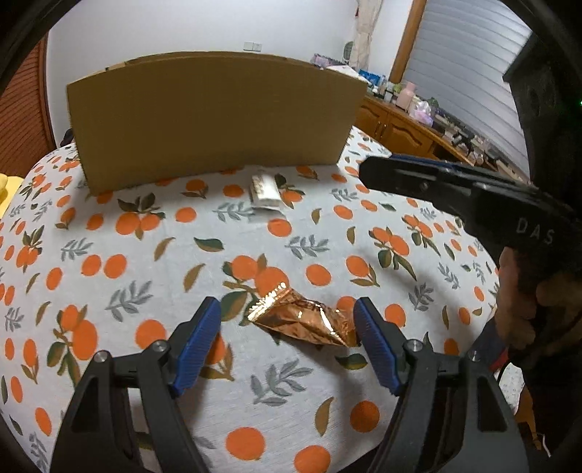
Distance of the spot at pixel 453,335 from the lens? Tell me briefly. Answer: I'd estimate 14.8 cm.
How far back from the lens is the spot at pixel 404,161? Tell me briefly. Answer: It's 9.7 cm away.
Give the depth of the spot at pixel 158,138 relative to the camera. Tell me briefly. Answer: Its depth is about 15.9 cm.
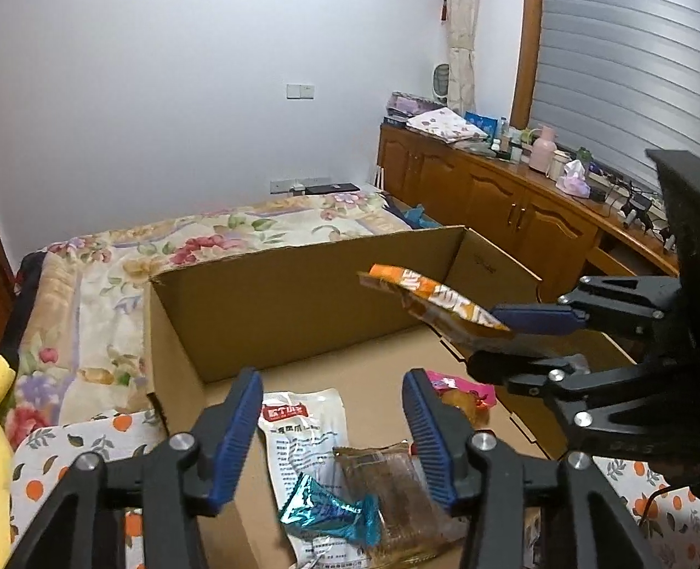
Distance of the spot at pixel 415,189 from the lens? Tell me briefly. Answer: I'd estimate 199.0 cm.
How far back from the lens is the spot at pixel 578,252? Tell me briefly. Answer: It's 114.7 cm away.
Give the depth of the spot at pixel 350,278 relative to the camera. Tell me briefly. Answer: Its depth is about 30.3 cm.
